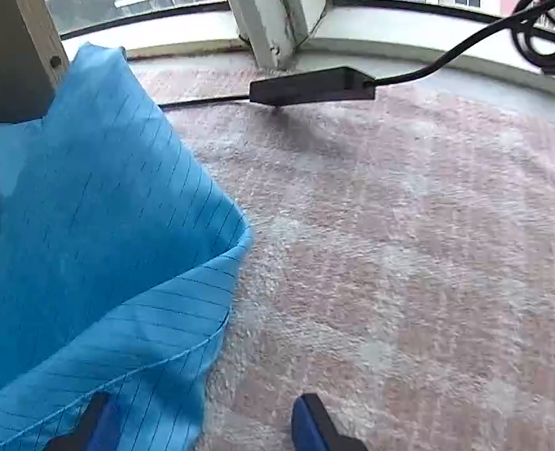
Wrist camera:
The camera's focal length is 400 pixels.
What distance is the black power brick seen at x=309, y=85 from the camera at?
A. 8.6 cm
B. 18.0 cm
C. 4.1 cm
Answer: B.
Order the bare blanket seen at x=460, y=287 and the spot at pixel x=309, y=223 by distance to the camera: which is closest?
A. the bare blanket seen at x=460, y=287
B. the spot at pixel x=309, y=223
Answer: A.
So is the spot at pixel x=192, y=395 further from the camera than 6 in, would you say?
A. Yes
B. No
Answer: B.
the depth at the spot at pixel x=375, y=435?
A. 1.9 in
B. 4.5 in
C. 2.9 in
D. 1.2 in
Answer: B.
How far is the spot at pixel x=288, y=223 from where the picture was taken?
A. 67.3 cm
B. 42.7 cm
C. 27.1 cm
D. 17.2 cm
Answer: D.
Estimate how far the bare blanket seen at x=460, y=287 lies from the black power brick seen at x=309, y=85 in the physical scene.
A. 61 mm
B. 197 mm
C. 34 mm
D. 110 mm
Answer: D.
